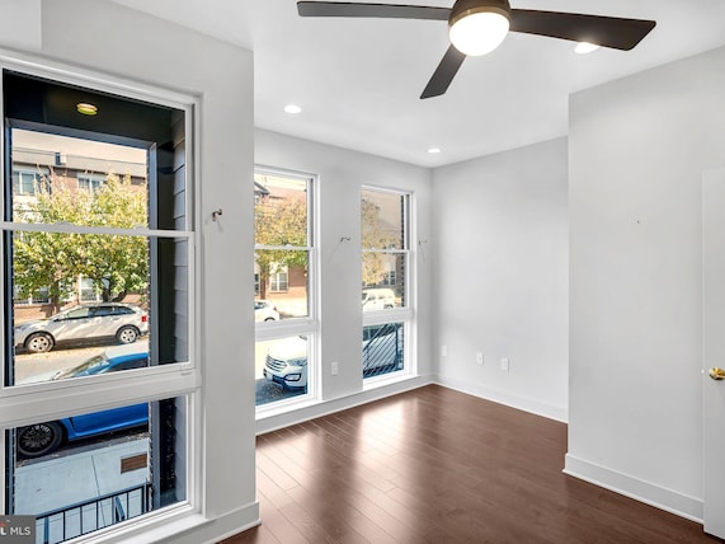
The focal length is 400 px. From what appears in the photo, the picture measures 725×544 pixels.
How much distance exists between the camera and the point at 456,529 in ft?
7.61

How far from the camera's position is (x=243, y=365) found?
2.31 metres

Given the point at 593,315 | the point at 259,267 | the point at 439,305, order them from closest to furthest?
the point at 593,315 → the point at 259,267 → the point at 439,305

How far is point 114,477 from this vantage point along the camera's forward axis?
2.10 m

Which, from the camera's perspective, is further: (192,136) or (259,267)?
(259,267)

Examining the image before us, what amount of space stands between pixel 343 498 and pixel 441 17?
2.69 m

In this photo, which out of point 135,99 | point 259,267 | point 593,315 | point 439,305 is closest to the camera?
point 135,99

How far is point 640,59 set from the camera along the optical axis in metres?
2.46

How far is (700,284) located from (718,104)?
40.9 inches

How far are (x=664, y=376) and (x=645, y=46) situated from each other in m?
1.98

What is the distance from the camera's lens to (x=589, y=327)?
2.88 metres

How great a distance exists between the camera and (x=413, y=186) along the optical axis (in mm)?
4980

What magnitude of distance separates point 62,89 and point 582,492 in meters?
3.85

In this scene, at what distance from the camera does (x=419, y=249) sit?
5075 mm

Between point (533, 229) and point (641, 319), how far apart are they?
5.66 feet

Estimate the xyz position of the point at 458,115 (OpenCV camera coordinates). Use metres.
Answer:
(0.80, -1.30, 3.33)

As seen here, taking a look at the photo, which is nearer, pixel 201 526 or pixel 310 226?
pixel 201 526

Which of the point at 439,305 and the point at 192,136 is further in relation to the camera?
the point at 439,305

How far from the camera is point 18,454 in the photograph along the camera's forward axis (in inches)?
72.0

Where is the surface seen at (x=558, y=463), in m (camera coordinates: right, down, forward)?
(1.50, 1.47, 3.09)

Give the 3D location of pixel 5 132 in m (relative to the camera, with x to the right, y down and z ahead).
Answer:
(-1.62, -0.63, 1.78)

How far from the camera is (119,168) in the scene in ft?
6.86

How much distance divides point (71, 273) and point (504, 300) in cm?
391
